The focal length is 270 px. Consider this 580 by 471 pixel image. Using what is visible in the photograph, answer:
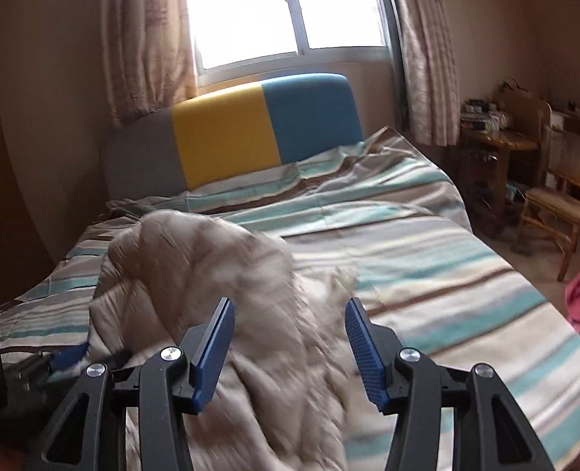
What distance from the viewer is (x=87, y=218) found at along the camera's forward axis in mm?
1239

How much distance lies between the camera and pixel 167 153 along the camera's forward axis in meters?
0.919

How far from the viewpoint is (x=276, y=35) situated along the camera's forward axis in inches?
43.18

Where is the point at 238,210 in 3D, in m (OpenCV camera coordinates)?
(-0.174, -0.083, 0.888)

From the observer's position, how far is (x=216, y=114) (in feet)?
2.997

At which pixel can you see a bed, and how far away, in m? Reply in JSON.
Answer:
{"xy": [438, 253], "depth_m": 0.399}

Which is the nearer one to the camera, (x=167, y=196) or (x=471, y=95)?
(x=167, y=196)

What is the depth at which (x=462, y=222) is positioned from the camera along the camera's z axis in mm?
640

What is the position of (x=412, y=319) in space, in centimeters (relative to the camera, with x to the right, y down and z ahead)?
(15.5, 10.6, 29.9)

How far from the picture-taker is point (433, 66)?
96.4cm

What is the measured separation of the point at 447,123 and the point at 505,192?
0.510 meters

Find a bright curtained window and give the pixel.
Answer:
(287, 7)

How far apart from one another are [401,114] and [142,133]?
50.42 inches

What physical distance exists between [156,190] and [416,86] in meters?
1.292

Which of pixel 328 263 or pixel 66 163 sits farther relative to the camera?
pixel 66 163

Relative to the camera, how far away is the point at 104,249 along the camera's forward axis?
0.699 m

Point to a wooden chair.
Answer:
(555, 205)

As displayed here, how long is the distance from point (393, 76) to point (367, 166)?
761 millimetres

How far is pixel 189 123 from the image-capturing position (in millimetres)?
906

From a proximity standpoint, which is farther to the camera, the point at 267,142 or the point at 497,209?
the point at 497,209
